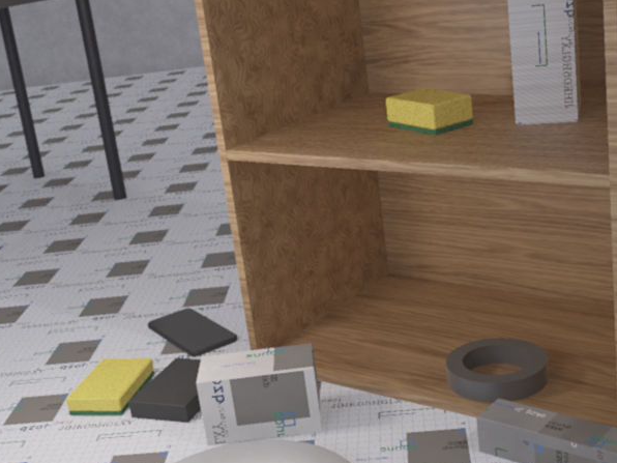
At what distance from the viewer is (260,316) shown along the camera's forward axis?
4.162 ft

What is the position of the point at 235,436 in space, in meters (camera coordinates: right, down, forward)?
(-0.080, 0.225, 1.104)

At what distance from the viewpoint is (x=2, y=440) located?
1179 mm

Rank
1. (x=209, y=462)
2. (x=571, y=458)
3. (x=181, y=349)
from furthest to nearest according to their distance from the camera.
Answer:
(x=181, y=349) → (x=209, y=462) → (x=571, y=458)

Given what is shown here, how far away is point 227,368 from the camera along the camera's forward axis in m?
1.11

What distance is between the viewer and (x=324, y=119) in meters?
1.28

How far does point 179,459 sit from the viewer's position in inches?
42.81

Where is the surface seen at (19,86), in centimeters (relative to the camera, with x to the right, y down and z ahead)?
(-67.4, -33.8, 234.0)

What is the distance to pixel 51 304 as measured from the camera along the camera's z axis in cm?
158.9

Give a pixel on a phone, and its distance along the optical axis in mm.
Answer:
(192, 331), 1391 mm

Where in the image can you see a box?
(259, 394)

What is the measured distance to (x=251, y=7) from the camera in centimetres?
119.9

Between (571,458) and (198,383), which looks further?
(198,383)

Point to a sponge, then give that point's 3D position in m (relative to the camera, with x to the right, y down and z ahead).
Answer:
(110, 387), at (-0.240, 0.190, 1.220)

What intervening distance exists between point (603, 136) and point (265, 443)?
47.4 centimetres

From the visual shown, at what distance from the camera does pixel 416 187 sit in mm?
1414

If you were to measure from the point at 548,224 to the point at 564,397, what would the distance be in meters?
0.29

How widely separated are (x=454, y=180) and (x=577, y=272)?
204 millimetres

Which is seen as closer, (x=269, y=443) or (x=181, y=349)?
(x=269, y=443)

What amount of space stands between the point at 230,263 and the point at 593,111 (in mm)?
716
